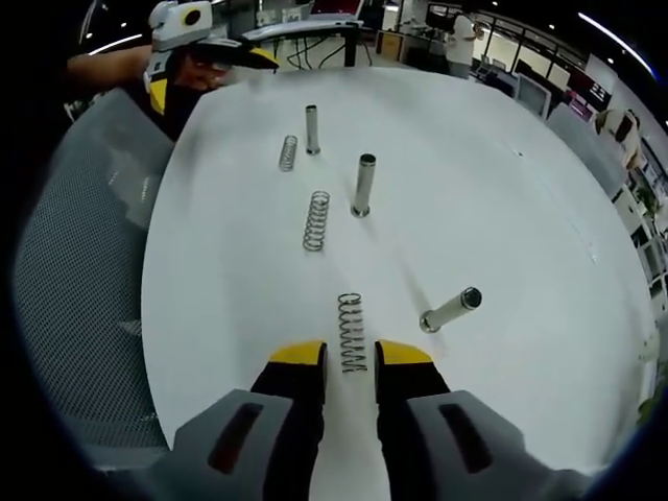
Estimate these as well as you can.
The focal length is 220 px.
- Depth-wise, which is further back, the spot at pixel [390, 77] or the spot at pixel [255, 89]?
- the spot at pixel [390, 77]
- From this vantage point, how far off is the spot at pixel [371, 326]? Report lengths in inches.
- around 5.6 inches
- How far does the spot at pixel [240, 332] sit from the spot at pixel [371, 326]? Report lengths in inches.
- around 3.5 inches
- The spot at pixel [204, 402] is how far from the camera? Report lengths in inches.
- around 4.0 inches
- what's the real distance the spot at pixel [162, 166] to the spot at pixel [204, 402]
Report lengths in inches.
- around 12.4 inches
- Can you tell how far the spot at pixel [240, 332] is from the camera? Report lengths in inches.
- around 5.3 inches
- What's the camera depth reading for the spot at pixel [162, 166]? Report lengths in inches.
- around 9.2 inches
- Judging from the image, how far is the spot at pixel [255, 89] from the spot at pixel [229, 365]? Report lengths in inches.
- around 20.8 inches
